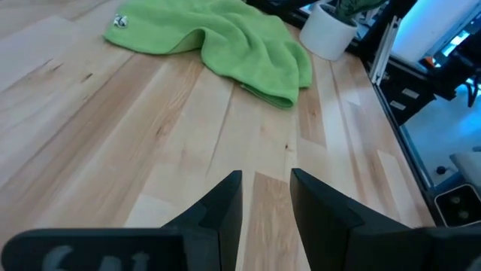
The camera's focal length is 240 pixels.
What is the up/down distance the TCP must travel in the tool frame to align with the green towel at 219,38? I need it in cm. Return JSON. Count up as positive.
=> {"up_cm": 7.0}
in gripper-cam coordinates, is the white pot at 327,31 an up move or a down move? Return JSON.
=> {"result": "up"}
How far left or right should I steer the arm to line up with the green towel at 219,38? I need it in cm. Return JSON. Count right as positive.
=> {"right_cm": -4.3}
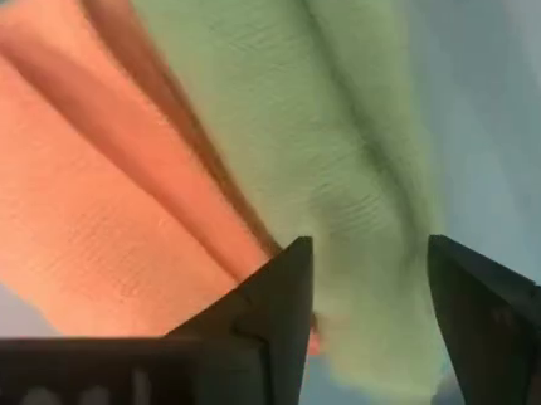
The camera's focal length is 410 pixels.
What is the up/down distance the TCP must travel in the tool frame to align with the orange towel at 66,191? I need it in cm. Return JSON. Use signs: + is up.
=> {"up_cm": 1.5}
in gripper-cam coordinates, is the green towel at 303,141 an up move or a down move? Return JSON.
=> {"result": "up"}
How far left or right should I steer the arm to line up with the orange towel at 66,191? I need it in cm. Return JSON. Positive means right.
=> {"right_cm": -8.0}
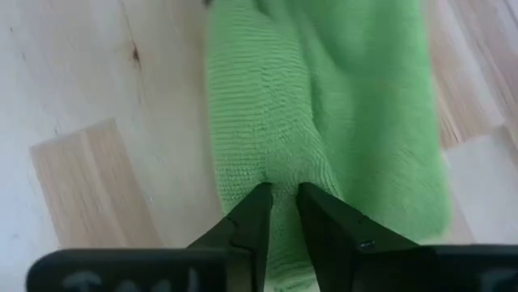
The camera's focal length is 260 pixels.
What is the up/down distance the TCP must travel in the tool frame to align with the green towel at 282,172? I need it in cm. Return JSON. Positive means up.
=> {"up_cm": 0.9}
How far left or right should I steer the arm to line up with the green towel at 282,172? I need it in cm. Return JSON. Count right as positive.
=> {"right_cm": -0.2}
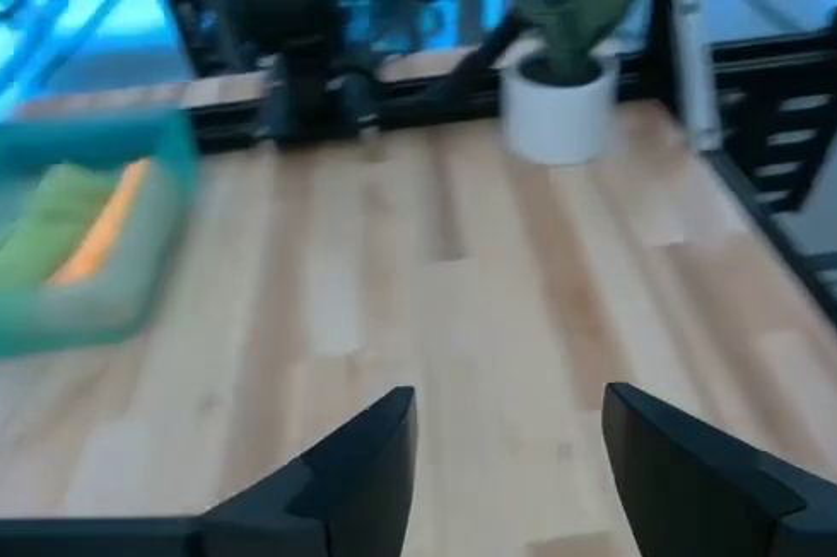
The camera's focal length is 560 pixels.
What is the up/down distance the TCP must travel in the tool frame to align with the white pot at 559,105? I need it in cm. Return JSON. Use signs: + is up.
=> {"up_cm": 6.2}
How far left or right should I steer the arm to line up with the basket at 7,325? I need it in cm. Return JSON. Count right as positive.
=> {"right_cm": -31.9}
